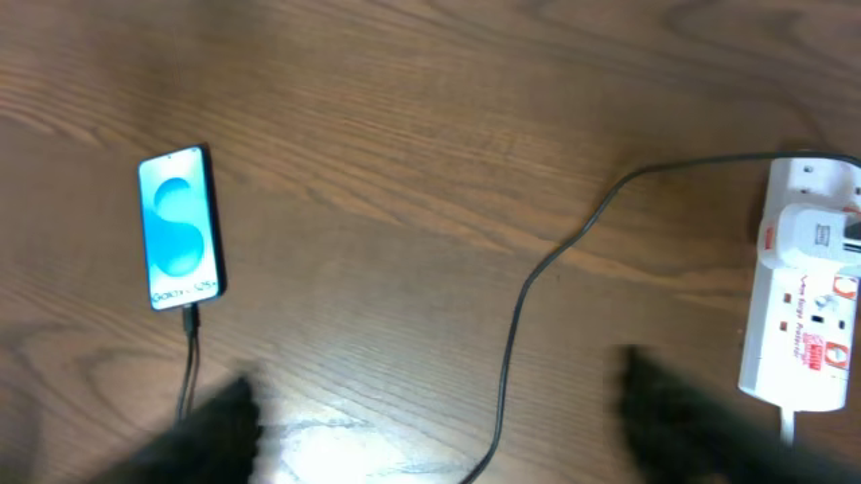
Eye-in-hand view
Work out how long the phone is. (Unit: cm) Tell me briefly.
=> Roughly 15.6 cm.
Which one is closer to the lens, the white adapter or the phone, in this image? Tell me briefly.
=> Closer: the white adapter
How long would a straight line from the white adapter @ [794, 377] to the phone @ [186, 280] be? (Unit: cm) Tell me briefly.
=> Roughly 52.1 cm in a straight line.
